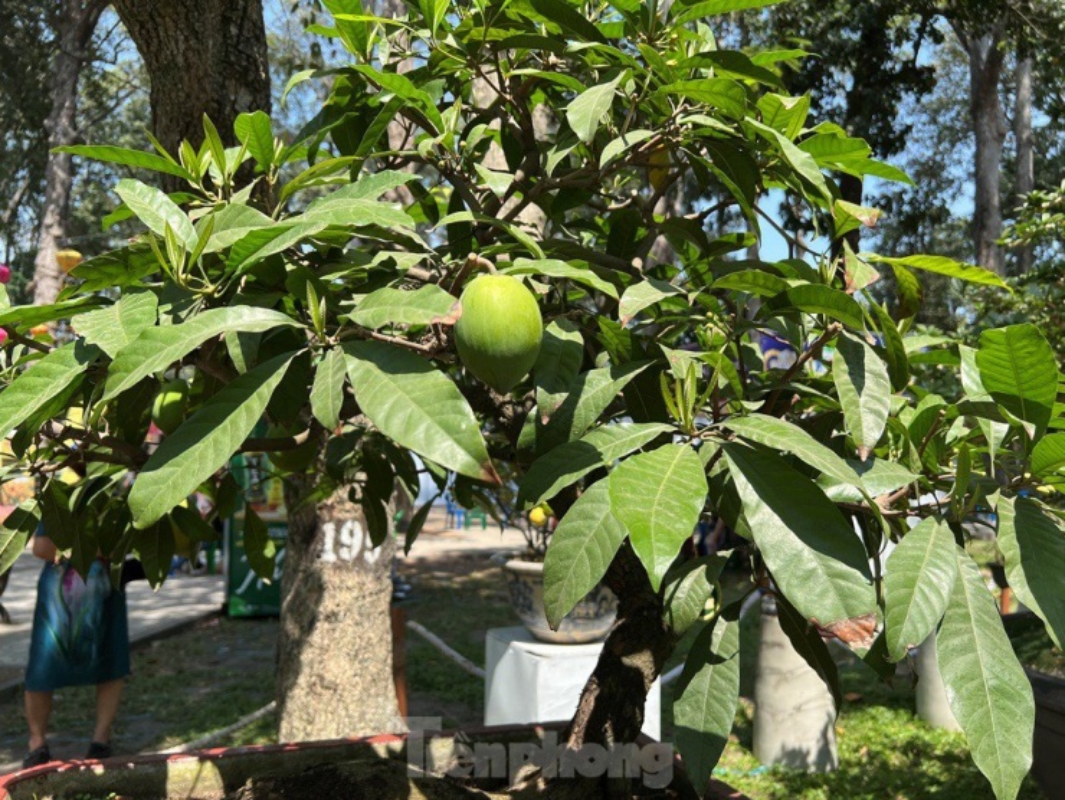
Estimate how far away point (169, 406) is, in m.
1.255
